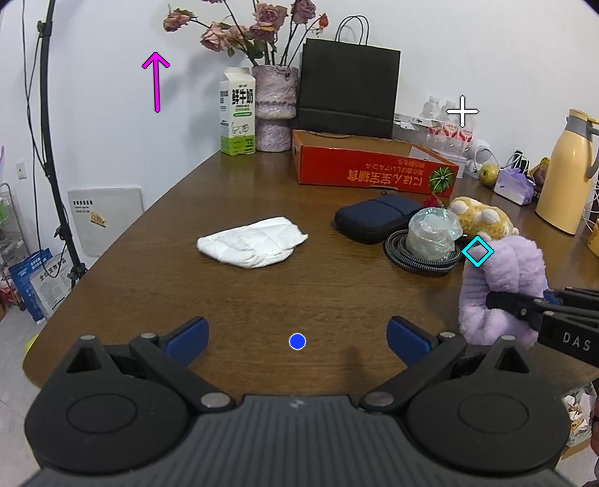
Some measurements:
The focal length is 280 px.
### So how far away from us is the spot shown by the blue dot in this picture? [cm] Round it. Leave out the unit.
20

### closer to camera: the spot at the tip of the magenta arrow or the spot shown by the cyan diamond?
spot shown by the cyan diamond

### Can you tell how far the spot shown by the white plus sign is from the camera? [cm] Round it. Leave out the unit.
71

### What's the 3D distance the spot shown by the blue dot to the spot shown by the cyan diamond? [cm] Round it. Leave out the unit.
15

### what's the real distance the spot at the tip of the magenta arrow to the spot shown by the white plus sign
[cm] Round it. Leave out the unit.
102

